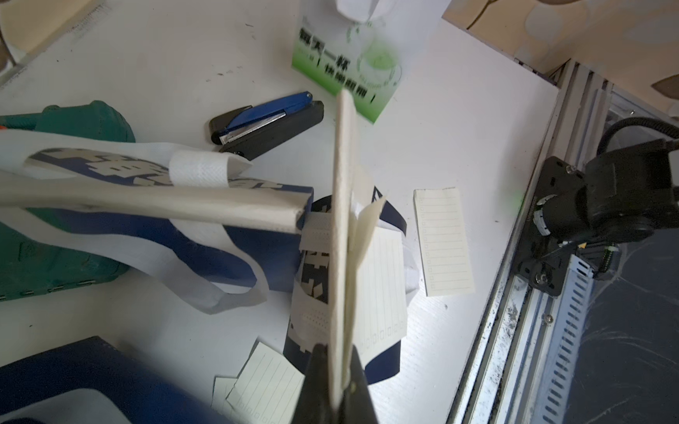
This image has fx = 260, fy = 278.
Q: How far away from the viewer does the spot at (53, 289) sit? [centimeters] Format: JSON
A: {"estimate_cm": 26.1}
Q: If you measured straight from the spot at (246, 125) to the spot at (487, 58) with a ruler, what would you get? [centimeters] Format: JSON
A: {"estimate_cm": 42.8}
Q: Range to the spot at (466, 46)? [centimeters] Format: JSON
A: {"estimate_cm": 46.2}
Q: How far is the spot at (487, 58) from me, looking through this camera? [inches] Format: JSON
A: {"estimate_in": 18.2}
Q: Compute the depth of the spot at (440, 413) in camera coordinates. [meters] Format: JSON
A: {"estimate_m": 0.314}
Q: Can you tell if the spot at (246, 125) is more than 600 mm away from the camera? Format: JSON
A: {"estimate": false}
